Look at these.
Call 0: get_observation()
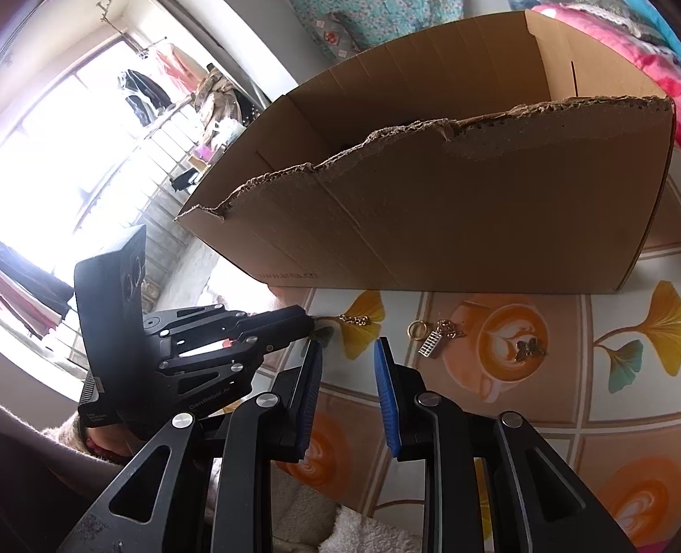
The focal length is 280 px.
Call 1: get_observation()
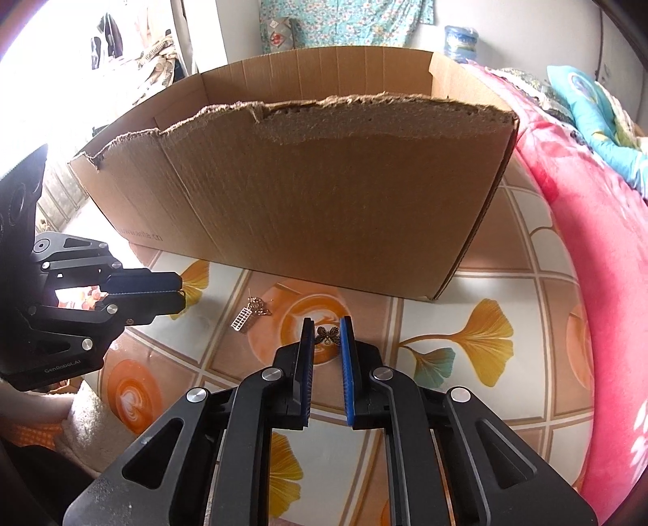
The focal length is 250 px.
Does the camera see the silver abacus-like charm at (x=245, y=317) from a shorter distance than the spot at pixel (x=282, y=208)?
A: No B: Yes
A

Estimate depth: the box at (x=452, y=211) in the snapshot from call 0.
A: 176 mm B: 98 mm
B

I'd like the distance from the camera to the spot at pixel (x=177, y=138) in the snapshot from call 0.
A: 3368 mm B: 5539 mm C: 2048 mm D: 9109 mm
C

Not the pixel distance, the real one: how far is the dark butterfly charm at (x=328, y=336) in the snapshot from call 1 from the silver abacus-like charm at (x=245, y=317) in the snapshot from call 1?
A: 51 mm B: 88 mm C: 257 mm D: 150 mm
A

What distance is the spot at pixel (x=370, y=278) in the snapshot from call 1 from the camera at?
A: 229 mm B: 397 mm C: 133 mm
C

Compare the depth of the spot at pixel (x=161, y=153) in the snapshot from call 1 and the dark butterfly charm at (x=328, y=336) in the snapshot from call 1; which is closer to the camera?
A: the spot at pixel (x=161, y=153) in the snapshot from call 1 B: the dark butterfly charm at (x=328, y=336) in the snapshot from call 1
A

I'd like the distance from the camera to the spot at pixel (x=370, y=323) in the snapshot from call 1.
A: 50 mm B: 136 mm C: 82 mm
B

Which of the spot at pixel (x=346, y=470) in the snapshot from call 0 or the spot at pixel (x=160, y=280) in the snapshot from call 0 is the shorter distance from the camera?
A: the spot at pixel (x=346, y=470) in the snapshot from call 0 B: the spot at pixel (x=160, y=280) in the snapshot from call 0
A

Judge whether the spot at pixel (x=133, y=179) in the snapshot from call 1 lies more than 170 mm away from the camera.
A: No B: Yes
A

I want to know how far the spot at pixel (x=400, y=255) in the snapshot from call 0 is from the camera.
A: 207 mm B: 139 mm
B

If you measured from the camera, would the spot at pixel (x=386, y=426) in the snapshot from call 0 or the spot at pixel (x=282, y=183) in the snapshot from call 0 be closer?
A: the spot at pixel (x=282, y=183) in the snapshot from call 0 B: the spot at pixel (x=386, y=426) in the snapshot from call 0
B

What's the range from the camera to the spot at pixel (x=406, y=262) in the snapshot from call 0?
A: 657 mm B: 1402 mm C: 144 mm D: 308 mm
C

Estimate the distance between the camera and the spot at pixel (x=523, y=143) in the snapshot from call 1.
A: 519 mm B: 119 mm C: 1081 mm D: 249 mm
D

